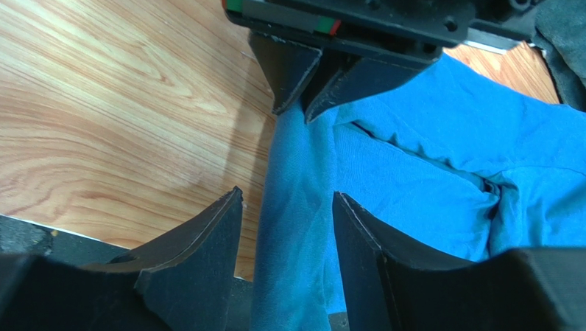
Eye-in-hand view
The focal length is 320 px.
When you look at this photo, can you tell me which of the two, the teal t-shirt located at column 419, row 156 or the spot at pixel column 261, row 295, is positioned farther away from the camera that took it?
The teal t-shirt located at column 419, row 156.

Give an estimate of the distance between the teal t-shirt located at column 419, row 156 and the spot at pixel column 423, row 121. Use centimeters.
3.2 centimeters.

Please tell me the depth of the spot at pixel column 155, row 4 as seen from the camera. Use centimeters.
15.2 centimeters.

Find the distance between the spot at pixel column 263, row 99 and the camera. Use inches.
7.3 inches.

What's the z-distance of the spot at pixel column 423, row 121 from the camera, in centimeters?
27.5 centimeters.

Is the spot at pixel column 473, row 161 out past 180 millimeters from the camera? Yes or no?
Yes.

